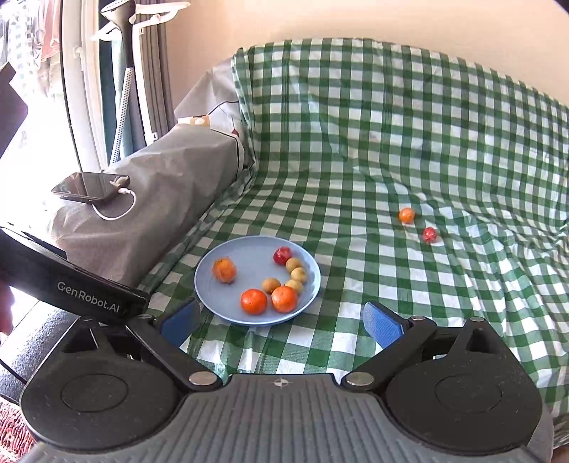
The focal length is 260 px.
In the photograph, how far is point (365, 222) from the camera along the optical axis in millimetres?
581

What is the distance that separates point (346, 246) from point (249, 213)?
0.774 feet

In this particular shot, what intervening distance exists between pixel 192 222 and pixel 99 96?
82.4 centimetres

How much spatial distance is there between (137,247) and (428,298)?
0.472m

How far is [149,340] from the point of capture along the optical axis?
0.235ft

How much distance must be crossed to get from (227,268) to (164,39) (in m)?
1.075

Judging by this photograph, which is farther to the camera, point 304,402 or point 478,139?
point 478,139

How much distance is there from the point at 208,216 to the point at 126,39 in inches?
26.88

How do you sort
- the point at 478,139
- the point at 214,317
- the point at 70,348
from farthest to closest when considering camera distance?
the point at 478,139 → the point at 214,317 → the point at 70,348

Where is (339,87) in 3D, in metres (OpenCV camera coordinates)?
(0.157, -0.425, 0.652)

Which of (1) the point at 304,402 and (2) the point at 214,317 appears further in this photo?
(2) the point at 214,317

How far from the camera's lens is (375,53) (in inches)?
23.19

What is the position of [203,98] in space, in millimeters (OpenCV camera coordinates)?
(-263, -458, 760)

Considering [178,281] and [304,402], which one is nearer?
[304,402]

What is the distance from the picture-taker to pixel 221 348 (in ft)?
1.061

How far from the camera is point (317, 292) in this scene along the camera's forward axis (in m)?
0.384

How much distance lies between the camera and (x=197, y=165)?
525mm

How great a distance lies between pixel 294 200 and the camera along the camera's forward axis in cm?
65.7

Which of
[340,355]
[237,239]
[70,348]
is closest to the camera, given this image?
[70,348]

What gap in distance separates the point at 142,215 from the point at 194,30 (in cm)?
93.1

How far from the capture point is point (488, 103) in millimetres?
533

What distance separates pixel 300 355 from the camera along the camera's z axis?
32.6 centimetres

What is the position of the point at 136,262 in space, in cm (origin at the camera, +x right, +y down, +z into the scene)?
(-22.1, 3.7, 35.6)
